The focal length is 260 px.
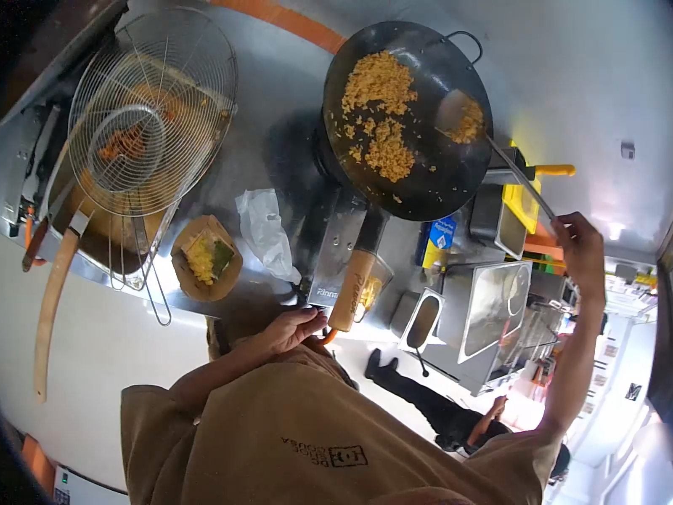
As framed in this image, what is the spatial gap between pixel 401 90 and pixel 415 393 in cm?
168.5

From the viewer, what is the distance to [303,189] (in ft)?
2.028

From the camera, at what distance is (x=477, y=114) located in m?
0.357

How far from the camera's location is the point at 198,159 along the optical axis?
0.990ft

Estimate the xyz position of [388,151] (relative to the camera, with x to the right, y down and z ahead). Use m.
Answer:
(0.101, -0.202, 0.477)

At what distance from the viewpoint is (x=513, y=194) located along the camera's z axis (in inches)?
27.92

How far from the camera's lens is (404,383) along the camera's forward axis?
1.594 m

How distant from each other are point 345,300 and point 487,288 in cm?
81.7

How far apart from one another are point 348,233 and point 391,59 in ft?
1.217

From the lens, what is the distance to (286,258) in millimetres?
523

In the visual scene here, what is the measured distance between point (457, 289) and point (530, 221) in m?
0.435

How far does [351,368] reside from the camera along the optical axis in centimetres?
186.4

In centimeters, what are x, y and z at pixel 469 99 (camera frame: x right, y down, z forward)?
(22.6, -27.3, 34.9)

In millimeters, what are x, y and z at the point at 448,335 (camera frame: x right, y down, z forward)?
(400, 302, 833)

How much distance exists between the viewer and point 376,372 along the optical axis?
1726 mm

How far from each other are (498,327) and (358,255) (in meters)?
0.939

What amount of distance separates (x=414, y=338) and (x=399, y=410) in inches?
33.99

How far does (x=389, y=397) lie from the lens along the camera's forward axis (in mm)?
1427
